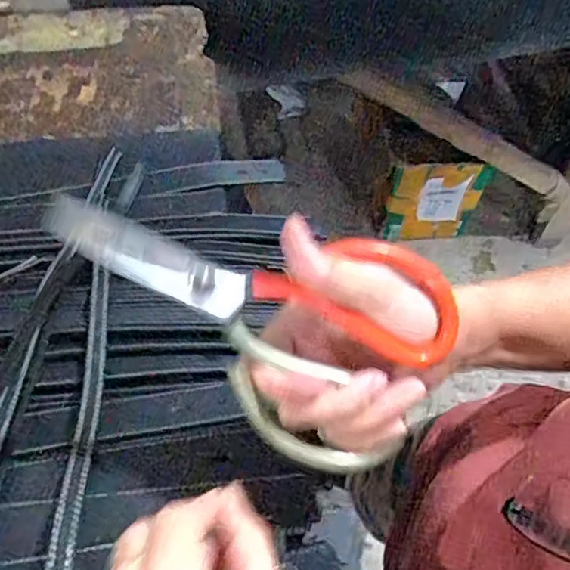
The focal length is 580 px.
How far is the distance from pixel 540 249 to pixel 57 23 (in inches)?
52.90

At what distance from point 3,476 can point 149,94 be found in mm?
498

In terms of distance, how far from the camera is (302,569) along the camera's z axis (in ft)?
1.065

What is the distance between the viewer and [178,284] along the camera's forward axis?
0.261 m

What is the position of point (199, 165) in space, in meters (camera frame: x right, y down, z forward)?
(-0.094, -0.131, 0.638)

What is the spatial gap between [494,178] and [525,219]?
0.652 ft

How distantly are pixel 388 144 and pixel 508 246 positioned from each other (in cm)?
52.1

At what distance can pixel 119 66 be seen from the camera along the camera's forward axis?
71.7 cm

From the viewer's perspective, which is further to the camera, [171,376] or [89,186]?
[89,186]

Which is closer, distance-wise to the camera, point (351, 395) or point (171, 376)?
point (351, 395)

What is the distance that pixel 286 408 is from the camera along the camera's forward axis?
0.279 m

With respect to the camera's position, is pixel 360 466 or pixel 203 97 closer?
pixel 360 466

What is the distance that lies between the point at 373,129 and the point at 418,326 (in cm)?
99.0

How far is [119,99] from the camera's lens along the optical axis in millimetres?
694

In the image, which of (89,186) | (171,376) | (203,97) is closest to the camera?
(171,376)

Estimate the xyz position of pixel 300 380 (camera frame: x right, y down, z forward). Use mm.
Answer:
(7, 45, 278)

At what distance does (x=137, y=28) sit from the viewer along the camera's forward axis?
0.746 m

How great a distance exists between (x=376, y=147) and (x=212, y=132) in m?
0.661

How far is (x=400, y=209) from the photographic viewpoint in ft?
4.718

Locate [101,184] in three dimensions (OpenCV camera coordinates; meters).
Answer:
(-0.194, -0.107, 0.616)

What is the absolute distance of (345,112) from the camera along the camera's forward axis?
1182mm

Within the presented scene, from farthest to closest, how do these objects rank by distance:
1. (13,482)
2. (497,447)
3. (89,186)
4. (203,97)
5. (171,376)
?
(203,97) → (89,186) → (171,376) → (497,447) → (13,482)

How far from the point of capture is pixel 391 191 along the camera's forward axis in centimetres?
138.5
